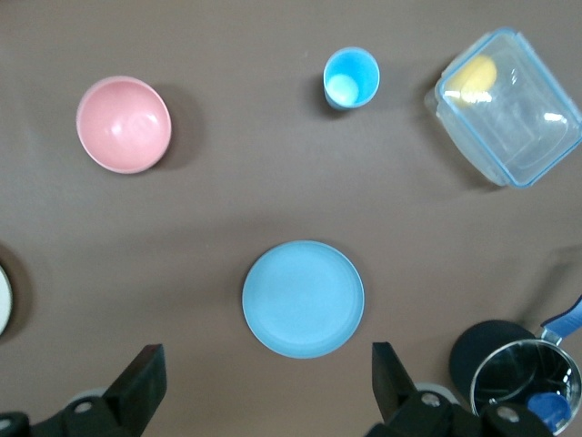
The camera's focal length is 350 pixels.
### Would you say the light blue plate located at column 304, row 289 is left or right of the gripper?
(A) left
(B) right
B

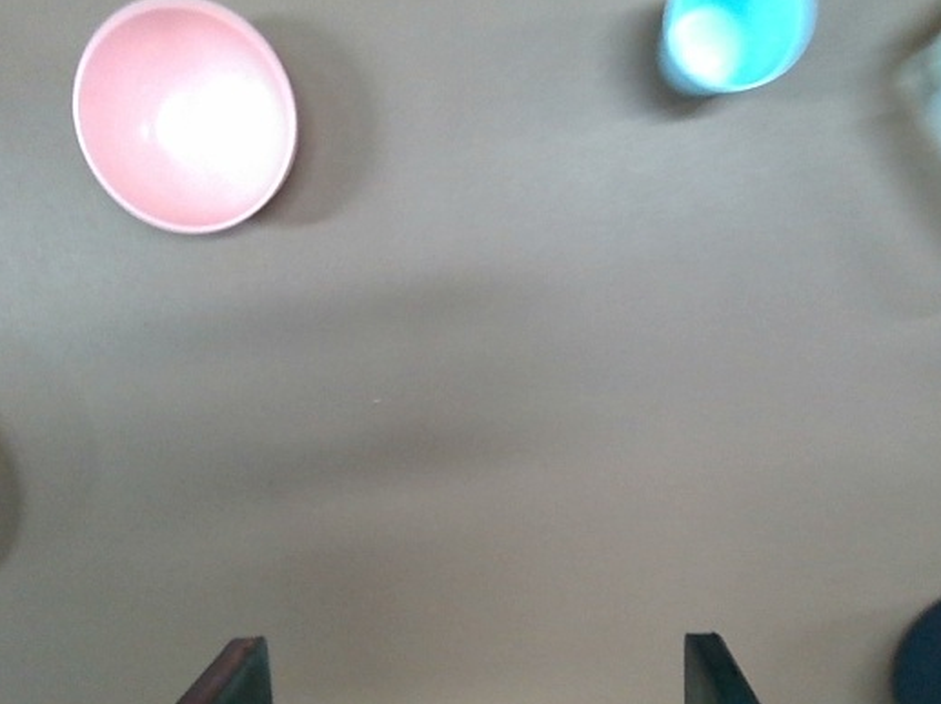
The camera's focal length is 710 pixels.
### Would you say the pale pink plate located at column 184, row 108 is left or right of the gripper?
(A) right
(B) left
B

